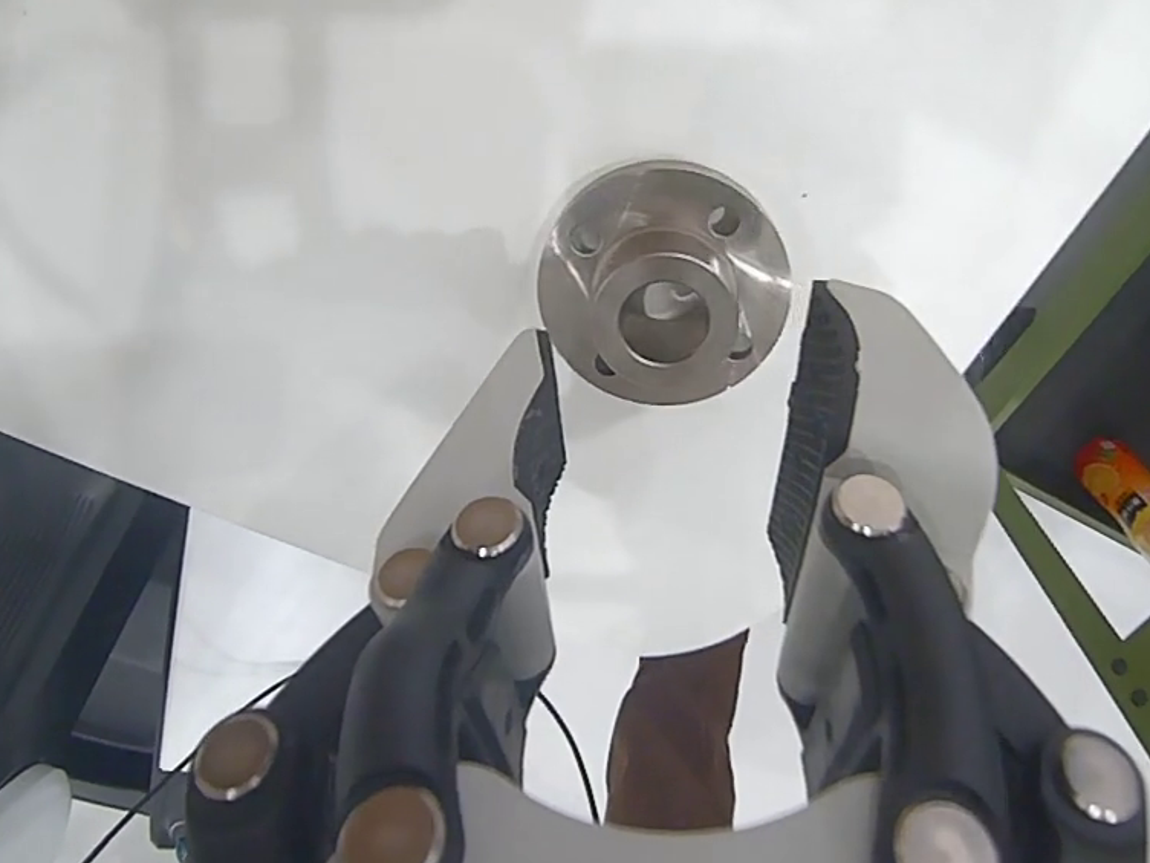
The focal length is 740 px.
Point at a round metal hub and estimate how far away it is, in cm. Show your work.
Pixel: (661, 277)
Endpoints: (539, 282), (791, 282)
Apparent span = 791 - 539 = 252 px
Physical span ~ 5.4 cm
Distance = focal length * physical span / apparent span = 740 * 5.4 / 252 = 15.9 cm
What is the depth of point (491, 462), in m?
0.097
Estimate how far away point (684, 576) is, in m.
0.204
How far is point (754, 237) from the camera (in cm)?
15.4
